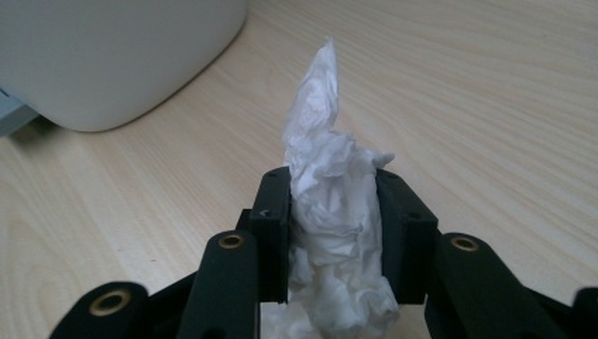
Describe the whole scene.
Two black gripper jaws with brass-coloured fittings are pinching a crumpled, white, tissue-like wad. Behind it is a pale wood-grain surface, with part of a smooth, rounded, light grey object at the upper left. A bit of something blue-grey shows at the left edge.
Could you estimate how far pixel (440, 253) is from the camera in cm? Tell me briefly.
About 6.5cm from the camera.
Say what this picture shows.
A black gripper is holding a crumpled white tissue above a light wood-grain surface.
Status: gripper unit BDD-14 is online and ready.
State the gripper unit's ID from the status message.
The gripper unit's ID is BDD-14.
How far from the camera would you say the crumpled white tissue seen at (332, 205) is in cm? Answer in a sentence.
That's 8.3cm.
